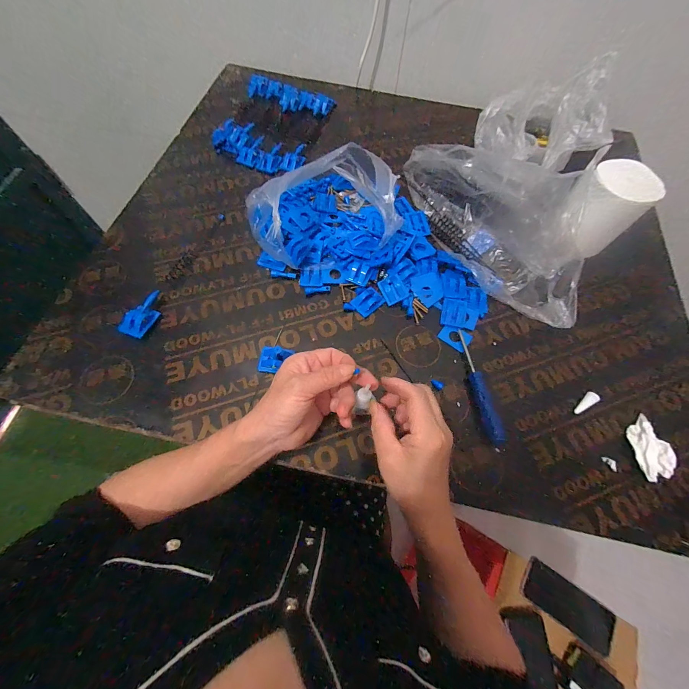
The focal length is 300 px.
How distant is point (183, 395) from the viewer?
38.5 cm

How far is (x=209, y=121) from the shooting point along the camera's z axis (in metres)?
0.602

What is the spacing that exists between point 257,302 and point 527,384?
395 millimetres

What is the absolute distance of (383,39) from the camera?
635 mm

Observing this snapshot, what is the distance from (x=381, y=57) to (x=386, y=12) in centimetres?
6.8

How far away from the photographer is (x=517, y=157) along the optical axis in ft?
1.763

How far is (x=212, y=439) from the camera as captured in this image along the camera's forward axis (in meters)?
0.309

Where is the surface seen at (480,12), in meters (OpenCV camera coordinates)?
(0.265, -0.649, 0.591)

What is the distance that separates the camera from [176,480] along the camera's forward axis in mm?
303

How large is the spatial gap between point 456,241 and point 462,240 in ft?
0.035

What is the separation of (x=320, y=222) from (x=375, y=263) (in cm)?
12.1

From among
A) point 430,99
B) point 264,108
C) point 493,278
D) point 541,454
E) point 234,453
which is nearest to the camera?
point 234,453

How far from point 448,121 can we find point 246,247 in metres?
0.520

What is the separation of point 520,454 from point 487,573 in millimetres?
407

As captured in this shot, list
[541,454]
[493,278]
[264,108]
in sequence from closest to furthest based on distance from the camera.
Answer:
[541,454]
[493,278]
[264,108]

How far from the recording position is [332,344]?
0.420m

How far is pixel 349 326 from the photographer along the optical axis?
0.435 meters

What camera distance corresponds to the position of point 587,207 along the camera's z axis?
0.442 m

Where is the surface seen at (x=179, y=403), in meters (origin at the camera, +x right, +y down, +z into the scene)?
(-0.208, 0.074, 0.380)

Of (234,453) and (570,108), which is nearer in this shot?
(234,453)

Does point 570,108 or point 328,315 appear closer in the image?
point 328,315

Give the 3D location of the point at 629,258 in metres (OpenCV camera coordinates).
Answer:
(0.478, -0.144, 0.507)

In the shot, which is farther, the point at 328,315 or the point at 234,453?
the point at 328,315
